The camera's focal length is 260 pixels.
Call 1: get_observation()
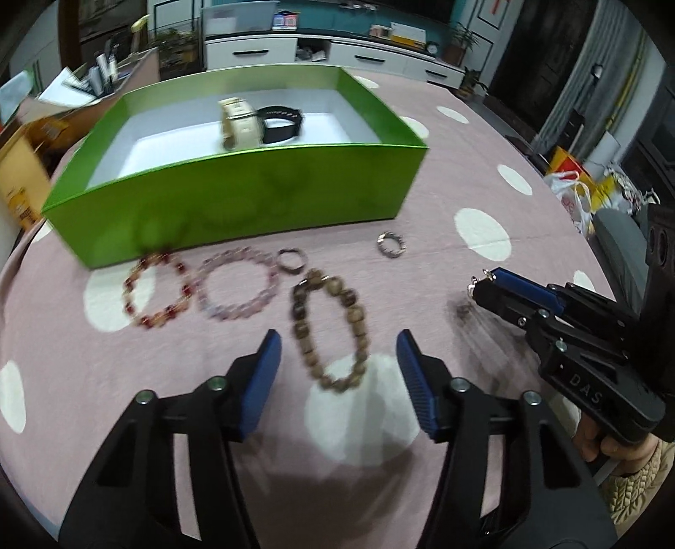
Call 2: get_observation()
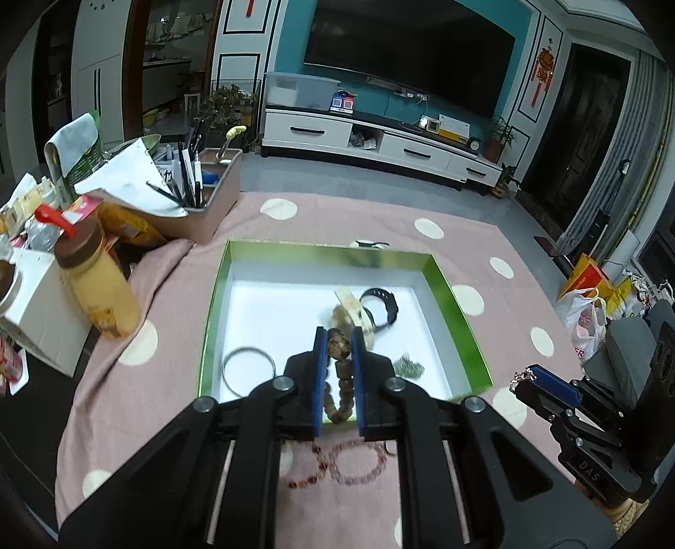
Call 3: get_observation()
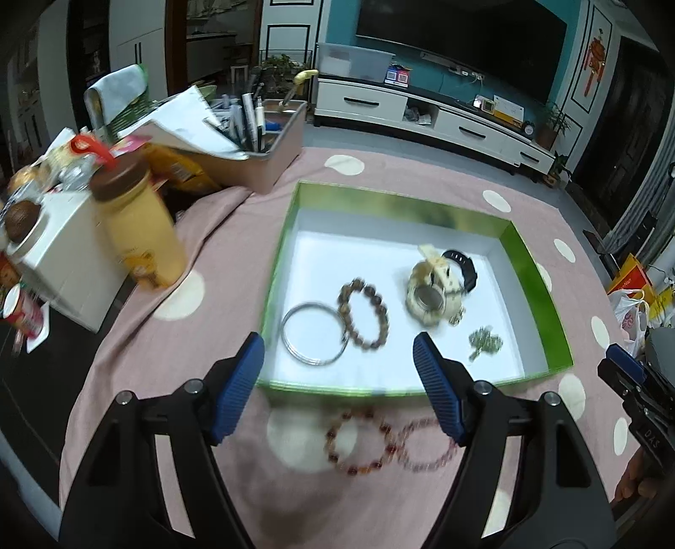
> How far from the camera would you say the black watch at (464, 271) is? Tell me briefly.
It's 30.5 centimeters away.
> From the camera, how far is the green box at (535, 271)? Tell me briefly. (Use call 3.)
23.3 centimeters from the camera.
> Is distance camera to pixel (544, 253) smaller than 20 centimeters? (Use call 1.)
no
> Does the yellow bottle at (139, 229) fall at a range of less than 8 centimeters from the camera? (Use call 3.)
no
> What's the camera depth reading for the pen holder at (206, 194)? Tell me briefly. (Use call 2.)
37.0 centimeters or so.
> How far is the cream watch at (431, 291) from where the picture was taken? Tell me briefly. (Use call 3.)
Somewhere near 26.4 centimeters.
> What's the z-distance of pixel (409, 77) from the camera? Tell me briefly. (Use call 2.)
Approximately 156.7 centimeters.
